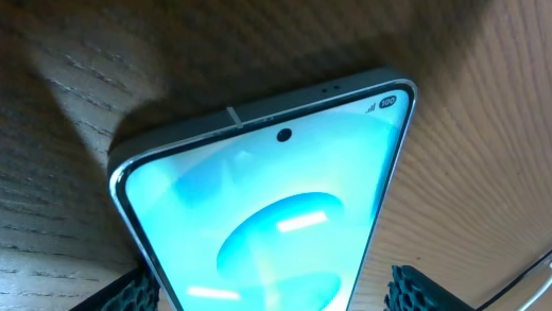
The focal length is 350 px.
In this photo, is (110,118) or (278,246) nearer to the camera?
(110,118)

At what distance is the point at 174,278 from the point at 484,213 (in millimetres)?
182

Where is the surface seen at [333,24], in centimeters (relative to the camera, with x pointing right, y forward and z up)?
(1.2, 7.1, 2.6)

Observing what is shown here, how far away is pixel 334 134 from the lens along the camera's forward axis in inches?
3.09

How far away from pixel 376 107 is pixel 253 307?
8.0 cm

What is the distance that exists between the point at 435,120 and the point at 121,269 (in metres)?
0.102

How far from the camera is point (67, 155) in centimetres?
6.2

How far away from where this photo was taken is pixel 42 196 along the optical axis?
0.212 feet

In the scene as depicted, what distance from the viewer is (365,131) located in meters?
0.083

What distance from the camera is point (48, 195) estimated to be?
0.213ft

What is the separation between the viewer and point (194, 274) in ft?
0.290

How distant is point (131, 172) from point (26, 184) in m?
0.020

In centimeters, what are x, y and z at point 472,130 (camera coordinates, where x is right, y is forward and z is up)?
(7.2, 12.6, 0.9)

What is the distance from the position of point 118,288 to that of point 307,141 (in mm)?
55

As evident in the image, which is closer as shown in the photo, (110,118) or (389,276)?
(110,118)

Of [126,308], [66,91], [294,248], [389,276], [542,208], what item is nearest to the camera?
[66,91]

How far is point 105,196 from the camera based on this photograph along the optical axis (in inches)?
2.79

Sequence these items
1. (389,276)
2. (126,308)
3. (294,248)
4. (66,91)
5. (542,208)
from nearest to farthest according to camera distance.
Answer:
(66,91)
(126,308)
(294,248)
(389,276)
(542,208)

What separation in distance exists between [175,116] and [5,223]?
38 millimetres

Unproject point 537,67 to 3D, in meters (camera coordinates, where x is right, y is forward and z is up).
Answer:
(0.090, 0.119, 0.030)

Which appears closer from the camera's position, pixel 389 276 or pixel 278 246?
pixel 278 246

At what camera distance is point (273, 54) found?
0.225 ft

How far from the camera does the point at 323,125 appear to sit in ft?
0.246
